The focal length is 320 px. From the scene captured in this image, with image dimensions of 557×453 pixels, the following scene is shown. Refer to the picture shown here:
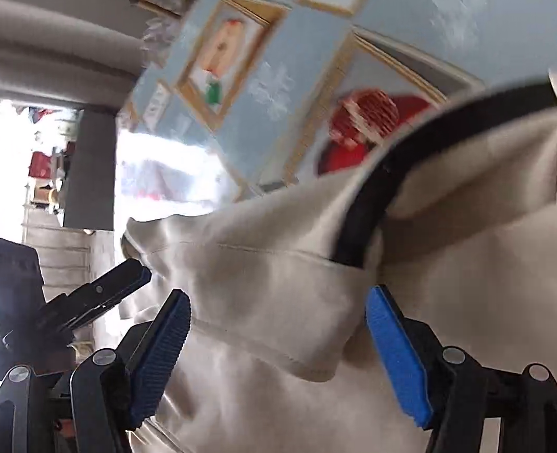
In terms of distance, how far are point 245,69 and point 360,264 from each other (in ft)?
0.679

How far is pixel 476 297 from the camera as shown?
4.24 inches

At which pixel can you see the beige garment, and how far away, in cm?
[488, 286], 10.4 cm

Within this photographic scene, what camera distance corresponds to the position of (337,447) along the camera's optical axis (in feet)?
0.460

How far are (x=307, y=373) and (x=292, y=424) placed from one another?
0.057m

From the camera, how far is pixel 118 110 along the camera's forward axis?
1.352m

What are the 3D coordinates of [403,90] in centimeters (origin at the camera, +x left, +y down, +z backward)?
(-6.9, -7.4, -15.4)

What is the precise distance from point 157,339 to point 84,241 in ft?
8.473

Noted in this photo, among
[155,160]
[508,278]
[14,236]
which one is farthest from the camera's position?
[14,236]

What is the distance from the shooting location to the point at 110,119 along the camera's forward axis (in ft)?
4.241

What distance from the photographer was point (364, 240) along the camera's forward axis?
0.423 ft

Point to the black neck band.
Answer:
(384,193)

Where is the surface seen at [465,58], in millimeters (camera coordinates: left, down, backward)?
(-96, -84, -126)

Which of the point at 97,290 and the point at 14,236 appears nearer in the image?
the point at 97,290

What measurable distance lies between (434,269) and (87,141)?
1.508 metres

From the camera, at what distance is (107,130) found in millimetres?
1294

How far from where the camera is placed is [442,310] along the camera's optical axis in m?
0.119

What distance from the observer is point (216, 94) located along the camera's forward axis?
0.281 m

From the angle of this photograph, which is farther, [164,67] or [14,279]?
[164,67]
